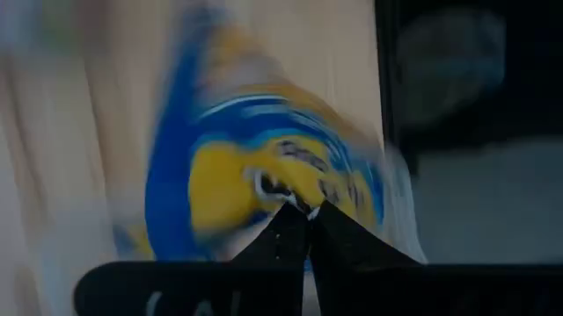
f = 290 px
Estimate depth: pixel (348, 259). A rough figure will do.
about 6 centimeters

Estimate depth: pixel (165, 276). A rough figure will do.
about 3 centimeters

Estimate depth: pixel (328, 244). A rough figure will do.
about 7 centimeters

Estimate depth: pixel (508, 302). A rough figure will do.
about 4 centimeters

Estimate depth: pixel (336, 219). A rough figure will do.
about 8 centimeters

